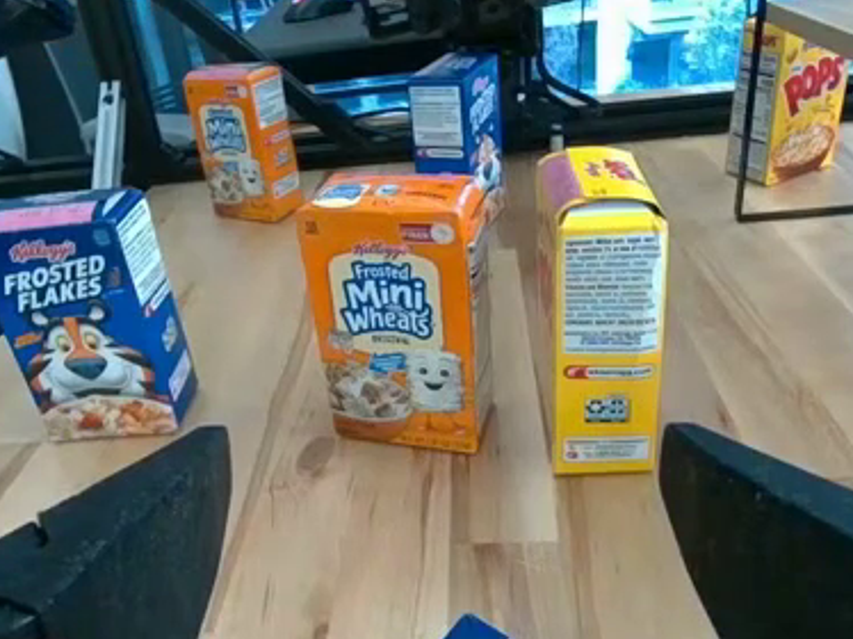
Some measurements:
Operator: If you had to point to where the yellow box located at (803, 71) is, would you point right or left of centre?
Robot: right
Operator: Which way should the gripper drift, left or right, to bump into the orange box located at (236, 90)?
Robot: left
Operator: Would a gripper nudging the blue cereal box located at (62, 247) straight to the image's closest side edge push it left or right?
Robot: left
